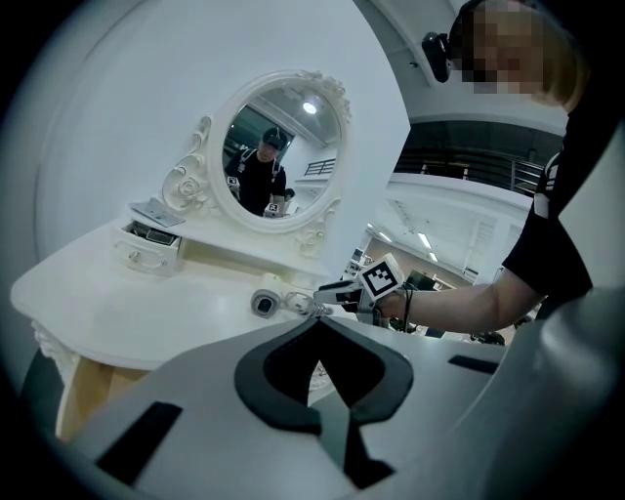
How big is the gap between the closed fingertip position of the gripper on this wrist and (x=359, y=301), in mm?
216

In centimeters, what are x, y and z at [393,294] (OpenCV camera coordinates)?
(16.0, 9.3, 27.0)

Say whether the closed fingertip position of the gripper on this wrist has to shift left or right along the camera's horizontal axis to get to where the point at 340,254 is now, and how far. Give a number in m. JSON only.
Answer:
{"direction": "right", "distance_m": 0.149}

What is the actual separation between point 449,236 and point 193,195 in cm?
493.0

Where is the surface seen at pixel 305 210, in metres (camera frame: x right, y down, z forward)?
(-0.035, -0.165, 0.627)

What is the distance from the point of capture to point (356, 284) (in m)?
0.311

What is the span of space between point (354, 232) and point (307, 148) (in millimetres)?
516

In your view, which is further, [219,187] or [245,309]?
[219,187]

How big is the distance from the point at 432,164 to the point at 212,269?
3998 millimetres

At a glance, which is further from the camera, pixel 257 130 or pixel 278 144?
pixel 278 144

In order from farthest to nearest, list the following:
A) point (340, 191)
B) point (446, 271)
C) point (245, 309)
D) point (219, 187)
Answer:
point (446, 271)
point (340, 191)
point (219, 187)
point (245, 309)

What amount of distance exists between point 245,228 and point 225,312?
0.317 metres

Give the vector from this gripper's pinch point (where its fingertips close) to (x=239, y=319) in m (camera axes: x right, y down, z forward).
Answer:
(-0.172, 0.106, 0.182)

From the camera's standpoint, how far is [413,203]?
9.816ft

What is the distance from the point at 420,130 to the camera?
2.783 meters

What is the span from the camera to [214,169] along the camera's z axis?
385 millimetres

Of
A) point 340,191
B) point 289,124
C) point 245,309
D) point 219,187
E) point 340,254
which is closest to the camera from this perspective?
point 245,309

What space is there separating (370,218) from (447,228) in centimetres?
365.7

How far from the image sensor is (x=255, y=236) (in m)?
0.539

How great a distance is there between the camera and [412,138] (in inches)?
122.05

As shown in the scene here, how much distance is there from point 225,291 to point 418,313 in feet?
1.485

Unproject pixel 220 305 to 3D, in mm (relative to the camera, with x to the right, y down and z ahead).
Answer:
(-214, 131, 296)

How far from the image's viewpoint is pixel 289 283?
0.583 metres

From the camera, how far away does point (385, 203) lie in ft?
12.021

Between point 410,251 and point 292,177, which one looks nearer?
point 292,177

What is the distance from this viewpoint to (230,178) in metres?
0.442

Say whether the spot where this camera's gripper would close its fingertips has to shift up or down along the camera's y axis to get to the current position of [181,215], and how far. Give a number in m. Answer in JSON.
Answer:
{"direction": "up", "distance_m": 0.160}
